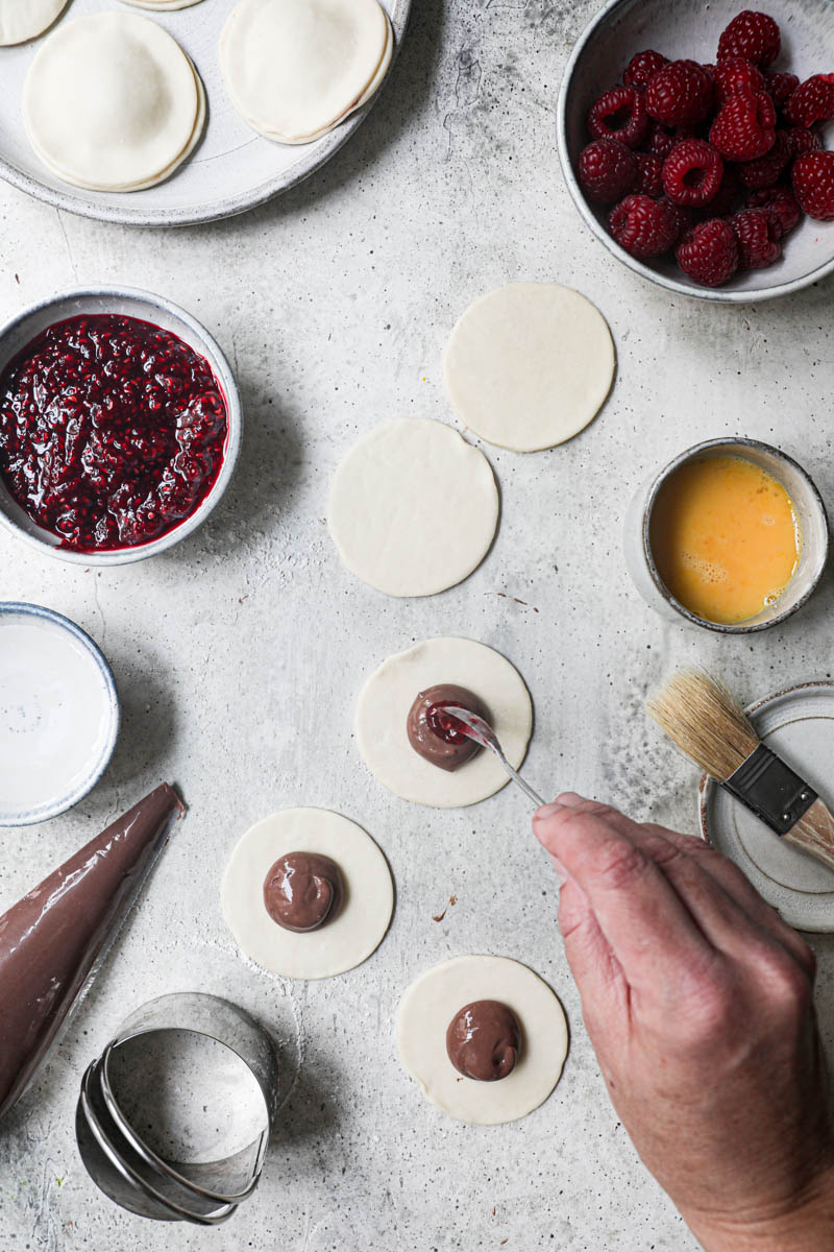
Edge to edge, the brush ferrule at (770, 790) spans 2.2 centimetres.
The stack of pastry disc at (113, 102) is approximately 7.0 centimetres in width.
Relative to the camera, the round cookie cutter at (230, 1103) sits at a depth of 47.1 centimetres.
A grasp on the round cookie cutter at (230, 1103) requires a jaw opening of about 7.3 centimetres.
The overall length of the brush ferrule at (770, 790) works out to 3.1 centimetres.
